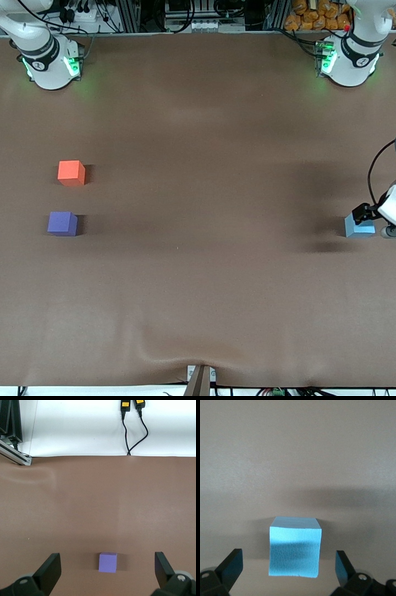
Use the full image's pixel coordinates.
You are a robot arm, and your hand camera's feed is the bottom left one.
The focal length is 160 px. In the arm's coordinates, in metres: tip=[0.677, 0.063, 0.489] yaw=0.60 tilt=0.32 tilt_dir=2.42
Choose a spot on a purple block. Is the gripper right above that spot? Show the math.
Purple block: at (107, 562)
Spot straight below the gripper: (124, 535)
Offset right in the image ≈ -0.060 m
Offset up in the image ≈ -0.092 m
Image right, in the arm's axes = (cos(yaw), sin(yaw)) = (cos(0.60), sin(0.60)) = (0.825, 0.565)
Image up, in the arm's axes = (-sin(yaw), cos(yaw)) = (-0.565, 0.825)
Move = offset right × image right + offset up × image up = -0.060 × (0.825, 0.565) + (-0.092) × (-0.565, 0.825) = (0.002, -0.110) m
Goal = tip + move = (0.677, 0.063) + (0.002, -0.110) = (0.679, -0.047) m
Distance to move = √(0.002² + (-0.110)²) = 0.110 m
Lined up (within 0.02 m)? 0.110 ≥ 0.02, so no
